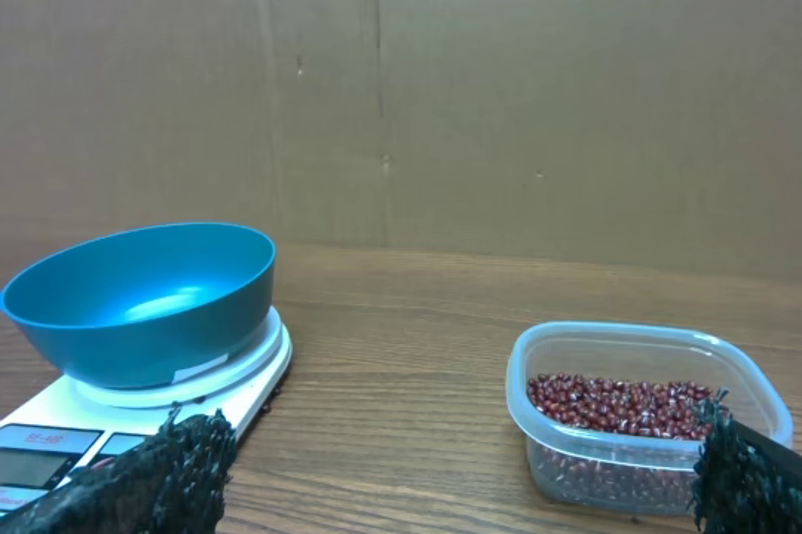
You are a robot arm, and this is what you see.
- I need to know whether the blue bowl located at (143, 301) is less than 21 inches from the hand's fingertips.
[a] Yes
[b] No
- a
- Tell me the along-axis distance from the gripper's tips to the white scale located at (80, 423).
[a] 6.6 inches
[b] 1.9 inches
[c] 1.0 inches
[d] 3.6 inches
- a
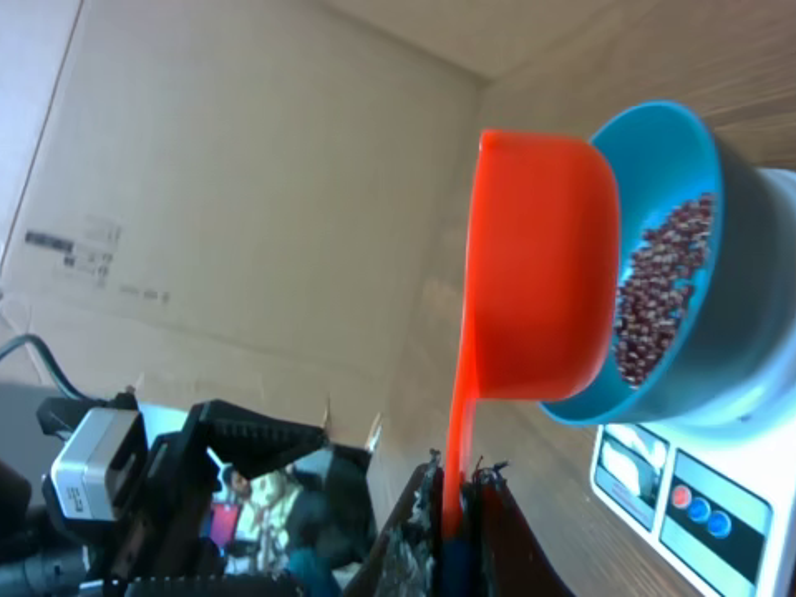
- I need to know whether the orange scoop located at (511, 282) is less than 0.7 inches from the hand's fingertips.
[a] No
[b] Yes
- a
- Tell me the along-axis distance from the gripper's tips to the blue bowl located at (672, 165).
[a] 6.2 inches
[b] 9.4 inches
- b
